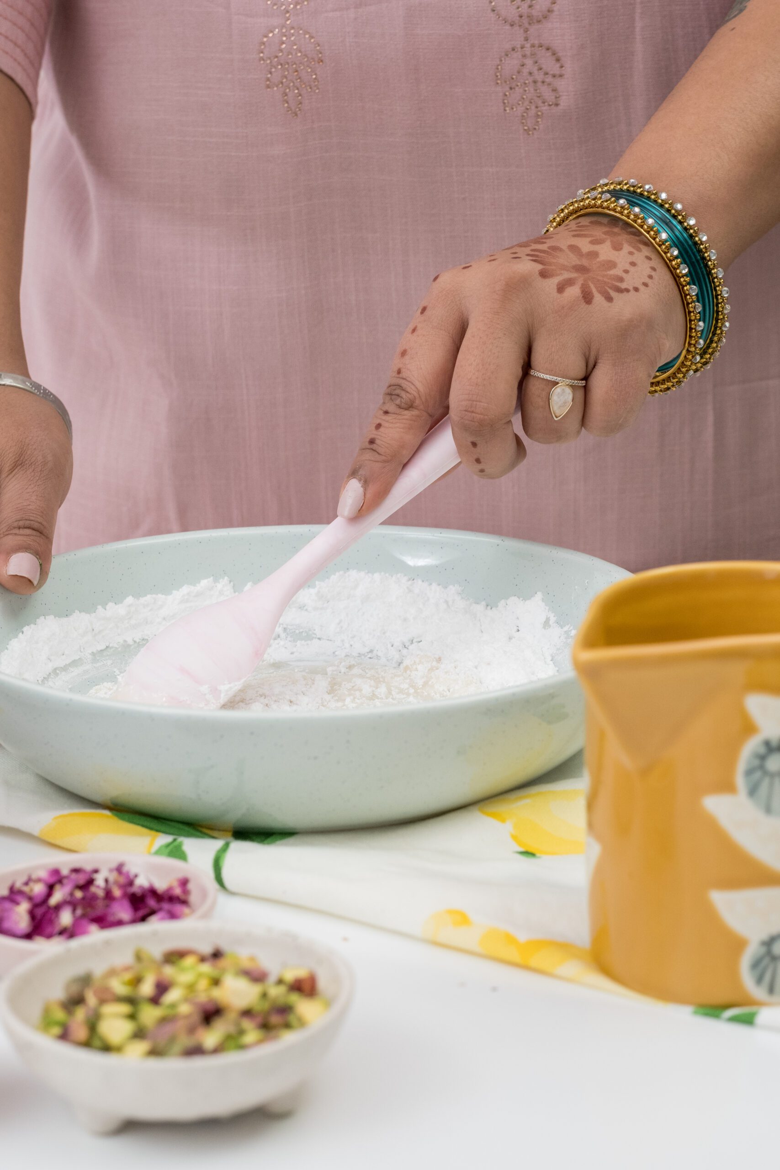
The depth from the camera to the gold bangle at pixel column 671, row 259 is 55 centimeters.
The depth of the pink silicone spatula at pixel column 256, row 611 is 57 centimeters.
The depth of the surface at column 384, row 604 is 65 centimeters.
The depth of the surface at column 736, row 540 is 70 centimeters.
